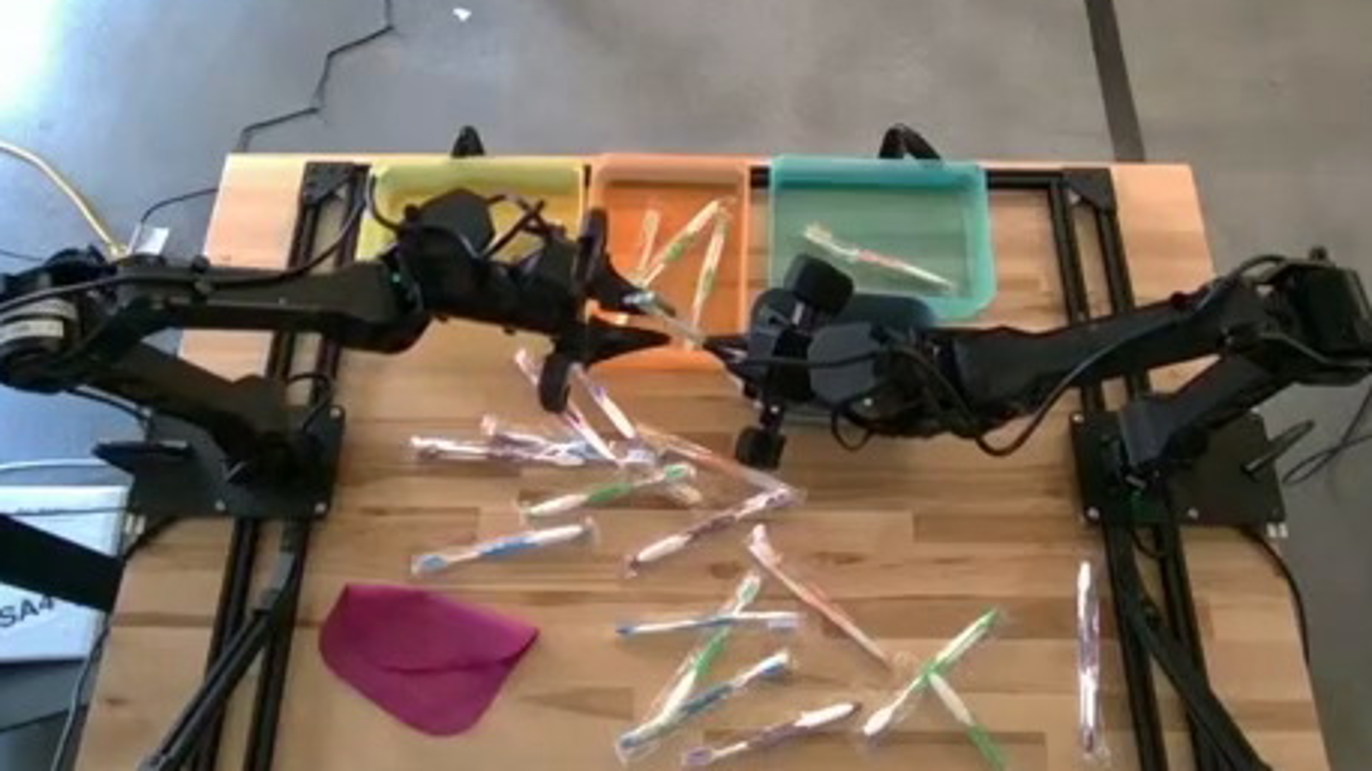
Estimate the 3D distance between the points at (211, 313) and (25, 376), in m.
0.13
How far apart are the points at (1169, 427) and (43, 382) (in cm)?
93.1
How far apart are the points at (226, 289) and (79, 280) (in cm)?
11.0
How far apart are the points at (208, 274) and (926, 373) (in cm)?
55.0
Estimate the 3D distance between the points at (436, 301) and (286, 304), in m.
0.12
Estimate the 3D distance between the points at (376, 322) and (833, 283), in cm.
38.6
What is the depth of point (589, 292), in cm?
85.1
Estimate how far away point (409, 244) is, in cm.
74.3
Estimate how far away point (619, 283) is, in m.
0.84
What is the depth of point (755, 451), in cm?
80.2
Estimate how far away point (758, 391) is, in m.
0.76
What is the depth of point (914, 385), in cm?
72.9
